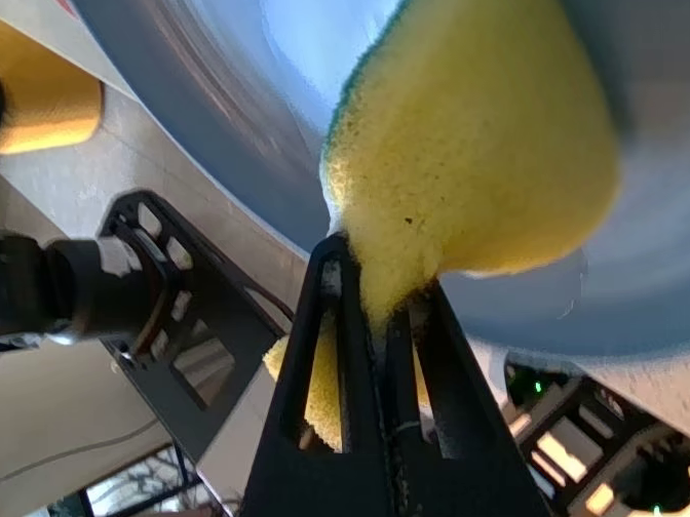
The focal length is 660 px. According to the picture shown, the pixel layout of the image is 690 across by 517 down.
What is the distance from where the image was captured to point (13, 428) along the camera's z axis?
62.58 inches

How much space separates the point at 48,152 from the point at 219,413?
8.003 ft

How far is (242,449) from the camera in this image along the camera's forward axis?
1.654ft

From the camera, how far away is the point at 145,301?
0.542 metres

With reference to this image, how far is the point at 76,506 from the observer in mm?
1868

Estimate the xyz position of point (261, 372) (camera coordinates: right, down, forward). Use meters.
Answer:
(-0.065, 0.088, 0.500)

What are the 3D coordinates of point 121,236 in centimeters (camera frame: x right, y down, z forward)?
(-19.5, -1.9, 56.5)

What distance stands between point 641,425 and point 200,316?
69.5cm

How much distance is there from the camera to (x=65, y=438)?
1637 mm

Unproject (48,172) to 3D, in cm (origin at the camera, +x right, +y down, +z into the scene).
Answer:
(-123.8, -35.6, 269.2)

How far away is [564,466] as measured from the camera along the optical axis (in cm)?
93.6

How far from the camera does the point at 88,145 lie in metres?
2.406

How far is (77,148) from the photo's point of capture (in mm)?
2472

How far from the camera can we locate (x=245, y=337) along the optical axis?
517mm

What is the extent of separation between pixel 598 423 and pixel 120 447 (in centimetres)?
130.3

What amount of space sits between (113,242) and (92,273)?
0.047 meters
